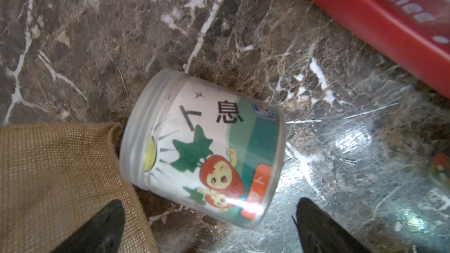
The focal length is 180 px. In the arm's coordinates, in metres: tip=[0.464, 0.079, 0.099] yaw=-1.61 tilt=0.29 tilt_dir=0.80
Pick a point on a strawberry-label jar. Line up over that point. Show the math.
Strawberry-label jar: pixel (204, 147)
Spot straight below the gripper: (213, 201)
Error right in the picture ≈ -0.006 m
Error up in the picture ≈ 0.029 m
Picture right, in the arm's axes = (cos(yaw), sin(yaw)) = (cos(-1.61), sin(-1.61)) = (-0.039, -0.999)
Picture up, in the arm's axes = (-sin(yaw), cos(yaw)) = (0.999, -0.039)
Move = error right * picture right + error up * picture up = -0.006 * (-0.039, -0.999) + 0.029 * (0.999, -0.039) = (0.029, 0.005) m
Target = tip + move = (0.464, 0.079) + (0.029, 0.005) = (0.493, 0.084) m
Distance to move = sqrt(0.029^2 + 0.005^2) = 0.029 m
Lined up to begin with (within 0.02 m)? 0.029 >= 0.02, so no
